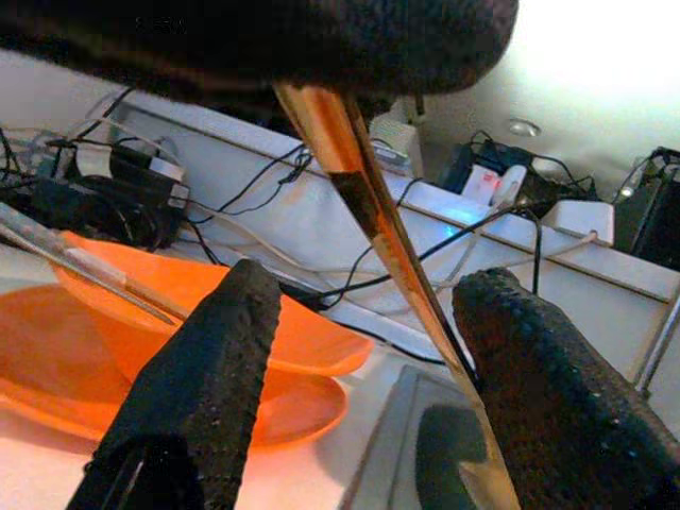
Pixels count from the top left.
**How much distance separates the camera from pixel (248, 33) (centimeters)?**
That's 3.8 centimeters.

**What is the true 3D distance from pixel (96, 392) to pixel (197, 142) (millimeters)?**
That's roughly 567 millimeters.

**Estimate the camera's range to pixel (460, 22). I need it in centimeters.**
Roughly 4.5 centimeters.

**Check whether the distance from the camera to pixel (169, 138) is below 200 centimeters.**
yes

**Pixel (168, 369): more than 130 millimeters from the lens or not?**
no

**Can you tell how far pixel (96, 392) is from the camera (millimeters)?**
Depth: 215 millimeters.

